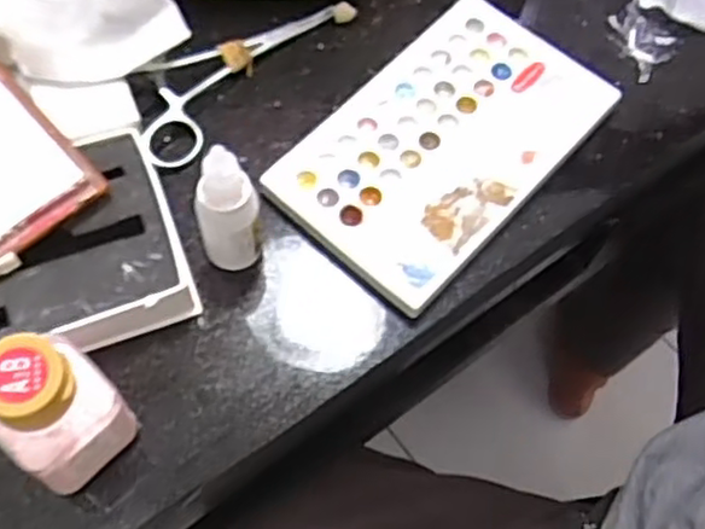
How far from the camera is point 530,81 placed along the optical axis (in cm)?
39.9

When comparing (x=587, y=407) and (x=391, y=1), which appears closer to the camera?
(x=391, y=1)

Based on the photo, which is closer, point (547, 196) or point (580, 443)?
point (547, 196)

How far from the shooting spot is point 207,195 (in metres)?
0.31

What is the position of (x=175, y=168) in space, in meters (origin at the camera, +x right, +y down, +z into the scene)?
(-0.083, -0.045, 0.379)

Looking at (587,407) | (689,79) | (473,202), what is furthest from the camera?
(587,407)

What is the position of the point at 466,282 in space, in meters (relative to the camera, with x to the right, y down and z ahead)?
(0.050, 0.008, 0.360)

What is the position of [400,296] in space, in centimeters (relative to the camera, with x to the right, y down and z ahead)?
(2.0, 1.4, 34.6)

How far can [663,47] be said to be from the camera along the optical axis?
42.4cm

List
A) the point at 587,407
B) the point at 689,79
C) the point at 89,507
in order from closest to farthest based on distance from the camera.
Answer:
the point at 89,507 < the point at 689,79 < the point at 587,407

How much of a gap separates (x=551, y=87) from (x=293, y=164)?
0.13m

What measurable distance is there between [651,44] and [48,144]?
29.9 centimetres

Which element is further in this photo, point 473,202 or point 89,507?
point 473,202

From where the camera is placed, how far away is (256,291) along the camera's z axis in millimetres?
354

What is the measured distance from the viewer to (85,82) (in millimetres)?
377

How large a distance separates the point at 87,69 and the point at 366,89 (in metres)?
0.13

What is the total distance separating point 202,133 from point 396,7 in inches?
4.97

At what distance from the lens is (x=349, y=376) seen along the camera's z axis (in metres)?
0.34

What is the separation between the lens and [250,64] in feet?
1.32

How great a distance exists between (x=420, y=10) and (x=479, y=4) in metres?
0.03

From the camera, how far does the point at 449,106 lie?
39.1 cm

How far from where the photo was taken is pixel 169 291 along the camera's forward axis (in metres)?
0.33

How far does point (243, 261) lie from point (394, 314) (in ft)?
0.23
